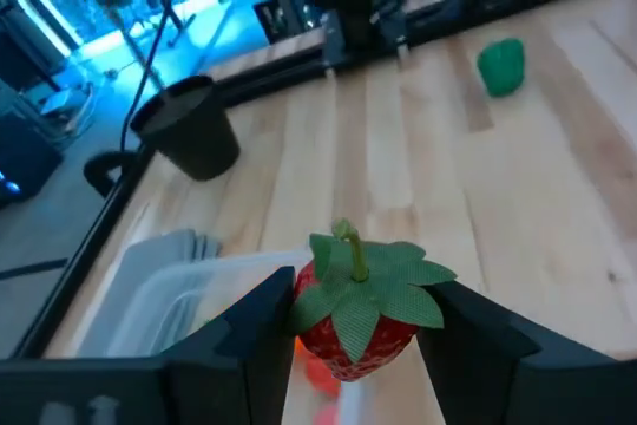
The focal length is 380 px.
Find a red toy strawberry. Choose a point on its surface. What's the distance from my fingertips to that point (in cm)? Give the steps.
Where the fingertips would meet: pixel (351, 284), depth ~ 11.0 cm
Red toy strawberry: pixel (363, 306), depth ~ 8.4 cm
Forward = object depth - fingertip depth = 8.4 - 11.0 = -2.6 cm
Right of the fingertips ~ 0.0 cm
Down from the fingertips ~ 0.1 cm
Straight-line distance = sqrt(forward**2 + right**2 + down**2) = sqrt((-2.6)**2 + 0.0**2 + 0.1**2) = 2.6 cm
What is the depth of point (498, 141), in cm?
36.4
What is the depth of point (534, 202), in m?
0.306
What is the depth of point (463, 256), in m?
0.300
